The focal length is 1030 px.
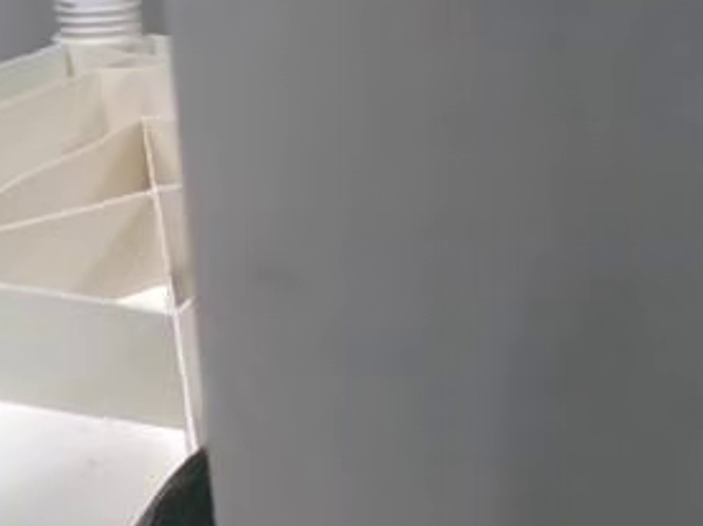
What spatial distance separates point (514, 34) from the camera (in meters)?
0.046

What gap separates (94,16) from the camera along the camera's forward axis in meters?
0.565

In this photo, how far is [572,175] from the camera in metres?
0.047

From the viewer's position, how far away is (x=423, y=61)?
0.047 metres

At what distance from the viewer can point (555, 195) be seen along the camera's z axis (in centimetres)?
4.8

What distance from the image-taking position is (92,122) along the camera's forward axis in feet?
1.603

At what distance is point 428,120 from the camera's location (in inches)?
1.90
